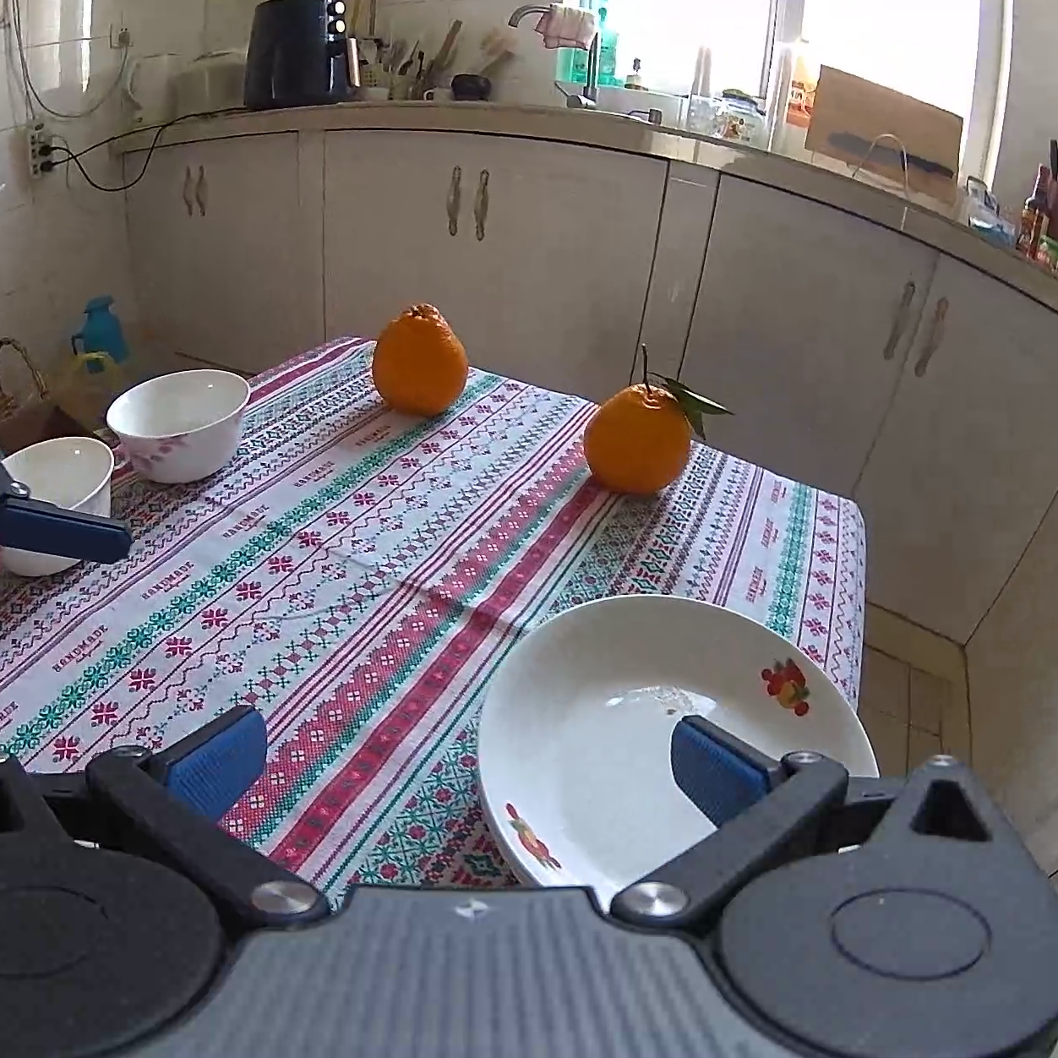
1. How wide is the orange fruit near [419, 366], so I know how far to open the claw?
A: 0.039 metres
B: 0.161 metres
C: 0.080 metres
C
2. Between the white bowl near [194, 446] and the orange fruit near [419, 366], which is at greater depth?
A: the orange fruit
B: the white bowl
A
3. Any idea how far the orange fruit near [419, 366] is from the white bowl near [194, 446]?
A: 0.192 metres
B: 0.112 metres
A
